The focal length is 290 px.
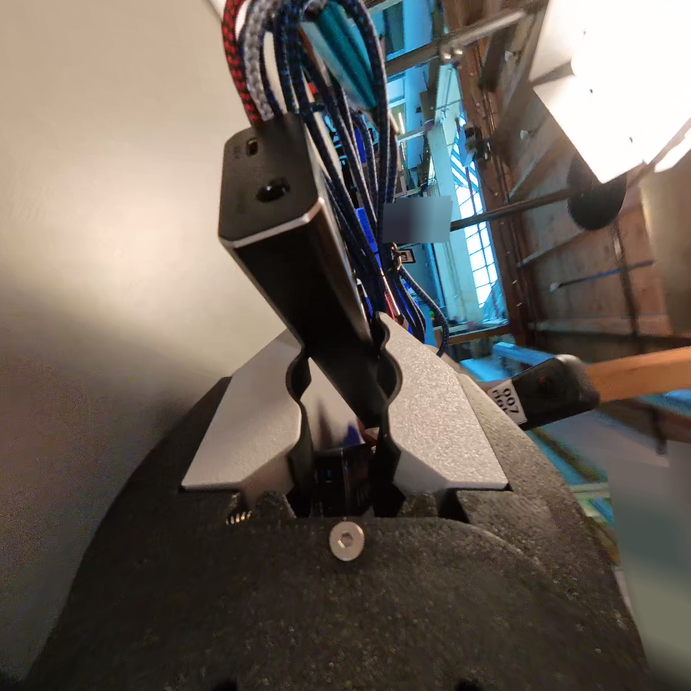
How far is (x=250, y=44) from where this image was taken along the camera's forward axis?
0.229 feet

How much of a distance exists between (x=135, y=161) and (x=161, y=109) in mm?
42

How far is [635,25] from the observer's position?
0.41m

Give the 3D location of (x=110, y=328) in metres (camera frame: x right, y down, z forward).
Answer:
(-0.073, -0.005, 0.090)

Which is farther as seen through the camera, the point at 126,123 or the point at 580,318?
the point at 580,318

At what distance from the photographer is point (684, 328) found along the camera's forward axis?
1.67m

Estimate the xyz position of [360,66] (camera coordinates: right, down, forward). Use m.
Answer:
(0.004, -0.078, 0.081)

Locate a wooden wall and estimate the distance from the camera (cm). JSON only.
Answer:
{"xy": [598, 261], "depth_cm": 374.0}

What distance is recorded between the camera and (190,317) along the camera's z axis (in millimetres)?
123

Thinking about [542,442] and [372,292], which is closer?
[372,292]

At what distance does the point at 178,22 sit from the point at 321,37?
0.500 feet

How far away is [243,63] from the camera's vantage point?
0.236 ft

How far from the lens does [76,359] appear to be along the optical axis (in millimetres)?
79

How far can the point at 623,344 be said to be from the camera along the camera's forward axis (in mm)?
3464

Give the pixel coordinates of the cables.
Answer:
[336,149]

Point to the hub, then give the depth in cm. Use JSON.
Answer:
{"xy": [299, 284], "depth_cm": 7.9}

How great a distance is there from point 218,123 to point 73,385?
0.18 m

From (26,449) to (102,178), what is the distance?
0.09 m

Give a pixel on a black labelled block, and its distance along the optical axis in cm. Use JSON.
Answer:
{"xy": [546, 389], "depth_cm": 23.2}

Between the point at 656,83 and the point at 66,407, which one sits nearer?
the point at 66,407

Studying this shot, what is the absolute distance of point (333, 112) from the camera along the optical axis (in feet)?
0.28
